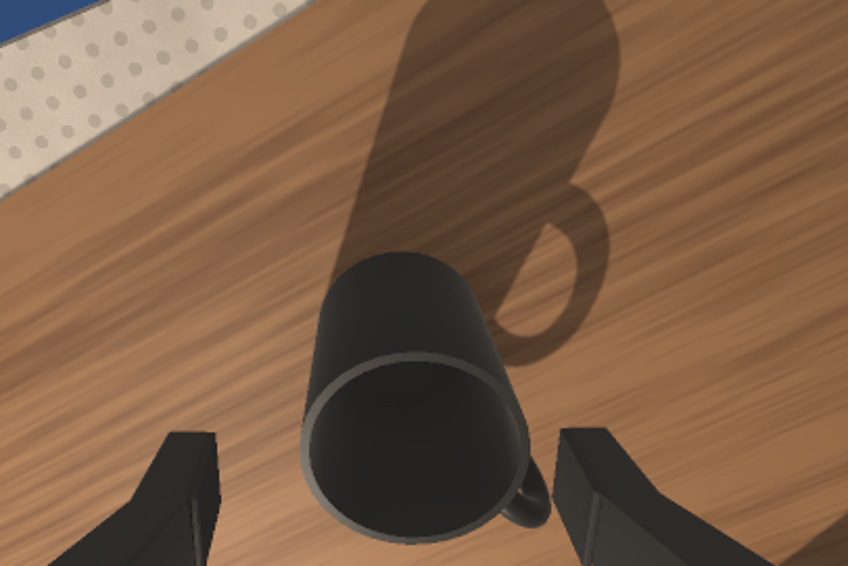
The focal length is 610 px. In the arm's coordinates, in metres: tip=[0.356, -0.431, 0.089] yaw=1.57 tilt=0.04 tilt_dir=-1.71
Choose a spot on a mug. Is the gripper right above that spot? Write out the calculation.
Mug: pixel (414, 416)
Spot straight below the gripper: (376, 241)
Offset right in the picture ≈ 0.017 m
Offset up in the picture ≈ -0.072 m
Picture right, in the arm's axes = (cos(yaw), sin(yaw)) = (cos(1.57), sin(1.57)) = (0.001, 1.000)
Picture up, in the arm's axes = (-sin(yaw), cos(yaw)) = (-1.000, 0.001)
Move = offset right × picture right + offset up × picture up = 0.017 × (0.001, 1.000) + (-0.072) × (-1.000, 0.001) = (0.072, 0.017) m
Target = tip + move = (0.356, -0.431) + (0.072, 0.017) = (0.428, -0.414) m
Length of the move = √(0.072² + 0.017²) = 0.074 m
Lined up (within 0.02 m)? 0.074 ≥ 0.02, so no
